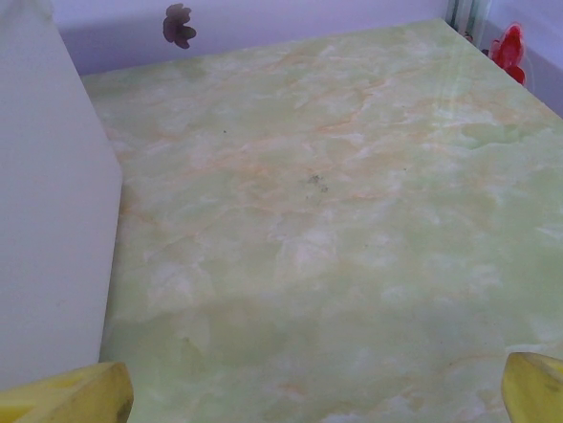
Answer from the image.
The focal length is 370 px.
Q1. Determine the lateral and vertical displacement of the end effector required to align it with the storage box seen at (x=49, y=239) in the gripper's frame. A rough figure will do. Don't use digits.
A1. Left: four inches, up: zero inches

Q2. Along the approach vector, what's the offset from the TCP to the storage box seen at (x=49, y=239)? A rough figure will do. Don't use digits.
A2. Two inches

